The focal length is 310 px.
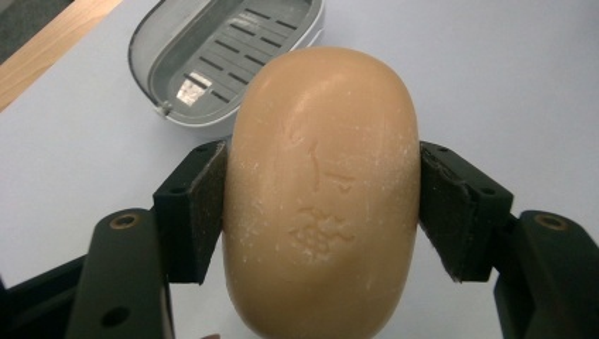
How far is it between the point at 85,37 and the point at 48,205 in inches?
5.60

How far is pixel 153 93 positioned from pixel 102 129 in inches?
3.08

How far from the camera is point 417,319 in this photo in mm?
189

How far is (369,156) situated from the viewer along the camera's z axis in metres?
0.080

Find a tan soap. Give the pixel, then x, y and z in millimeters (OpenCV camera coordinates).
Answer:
(321,191), at (5, 5, 77)

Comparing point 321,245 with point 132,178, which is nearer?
point 321,245

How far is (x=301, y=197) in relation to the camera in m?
0.077

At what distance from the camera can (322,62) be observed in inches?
3.48

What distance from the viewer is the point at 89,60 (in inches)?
9.86

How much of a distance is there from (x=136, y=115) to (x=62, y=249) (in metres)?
0.107

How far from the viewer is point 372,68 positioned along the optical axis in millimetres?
91

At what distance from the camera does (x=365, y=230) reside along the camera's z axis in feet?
0.253

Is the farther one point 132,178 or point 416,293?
point 132,178

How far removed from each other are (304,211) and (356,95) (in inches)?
1.37

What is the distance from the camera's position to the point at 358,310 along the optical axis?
7.9 cm

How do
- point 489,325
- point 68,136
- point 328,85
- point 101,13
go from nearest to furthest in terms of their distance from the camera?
point 328,85 → point 489,325 → point 68,136 → point 101,13

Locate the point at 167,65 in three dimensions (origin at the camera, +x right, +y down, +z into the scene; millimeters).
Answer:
(-89, -70, 206)

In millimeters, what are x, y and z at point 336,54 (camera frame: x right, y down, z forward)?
(11, -35, 92)
